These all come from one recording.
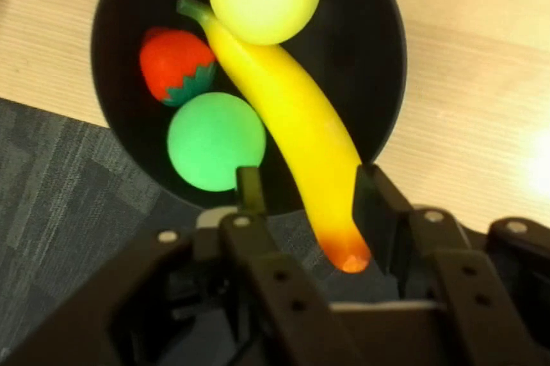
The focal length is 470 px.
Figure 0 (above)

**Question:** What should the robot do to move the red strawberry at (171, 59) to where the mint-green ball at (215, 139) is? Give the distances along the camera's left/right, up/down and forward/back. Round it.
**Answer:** 3 centimetres right, 5 centimetres down, 1 centimetre back

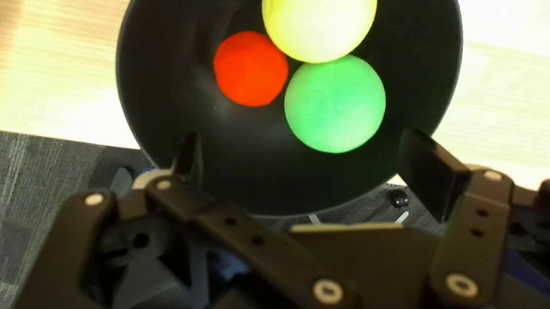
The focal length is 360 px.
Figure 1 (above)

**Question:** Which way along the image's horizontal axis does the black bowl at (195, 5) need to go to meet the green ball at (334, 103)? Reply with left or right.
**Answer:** Right

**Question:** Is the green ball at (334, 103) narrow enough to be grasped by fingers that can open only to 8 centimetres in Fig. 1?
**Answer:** Yes

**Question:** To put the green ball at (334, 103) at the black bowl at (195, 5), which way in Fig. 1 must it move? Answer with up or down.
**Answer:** Up

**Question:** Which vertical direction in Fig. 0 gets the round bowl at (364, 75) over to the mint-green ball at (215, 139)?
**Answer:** Down

